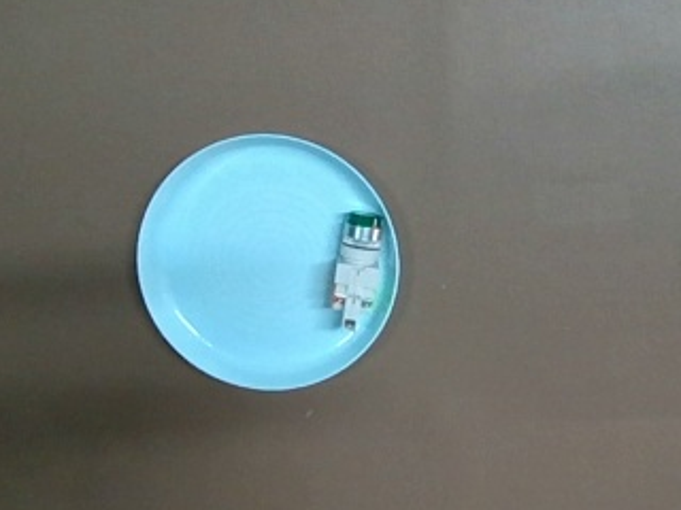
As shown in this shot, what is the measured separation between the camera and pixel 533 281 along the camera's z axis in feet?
1.961

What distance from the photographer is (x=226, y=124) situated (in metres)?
0.589

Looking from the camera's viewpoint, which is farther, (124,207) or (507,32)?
(124,207)

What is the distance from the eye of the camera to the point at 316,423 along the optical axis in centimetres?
62.7

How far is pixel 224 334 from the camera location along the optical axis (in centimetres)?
61.3

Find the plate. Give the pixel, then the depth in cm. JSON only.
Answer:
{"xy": [230, 285], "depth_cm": 60.6}

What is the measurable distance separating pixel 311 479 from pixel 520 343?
0.192m

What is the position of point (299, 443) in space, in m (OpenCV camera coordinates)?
(-0.031, 0.144, 0.631)

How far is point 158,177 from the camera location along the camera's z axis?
0.599m

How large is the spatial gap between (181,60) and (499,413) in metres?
0.345

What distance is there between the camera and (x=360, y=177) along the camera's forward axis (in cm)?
57.5

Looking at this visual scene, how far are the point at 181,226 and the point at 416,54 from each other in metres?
0.205

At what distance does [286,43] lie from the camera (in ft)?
1.892

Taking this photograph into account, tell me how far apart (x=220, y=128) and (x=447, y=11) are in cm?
17.7

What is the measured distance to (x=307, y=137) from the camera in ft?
1.929

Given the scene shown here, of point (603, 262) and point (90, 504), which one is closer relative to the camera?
point (603, 262)

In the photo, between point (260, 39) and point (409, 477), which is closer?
point (260, 39)

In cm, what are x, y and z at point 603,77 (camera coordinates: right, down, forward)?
(18.4, -12.4, 56.9)
